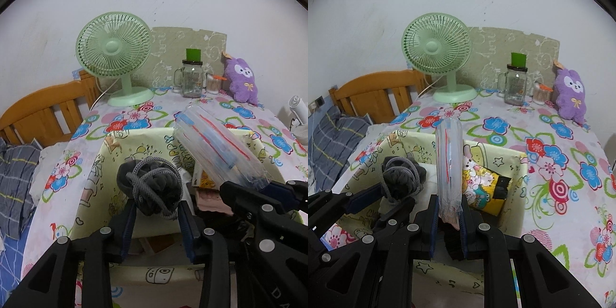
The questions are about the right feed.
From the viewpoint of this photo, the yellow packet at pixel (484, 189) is 17 centimetres away.
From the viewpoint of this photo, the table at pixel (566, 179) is 25 centimetres away.
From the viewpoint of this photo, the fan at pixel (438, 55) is 34 centimetres away.
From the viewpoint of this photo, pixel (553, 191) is 23 centimetres away.
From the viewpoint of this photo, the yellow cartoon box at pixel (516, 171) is 17 centimetres away.
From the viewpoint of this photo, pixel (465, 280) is 8 centimetres away.
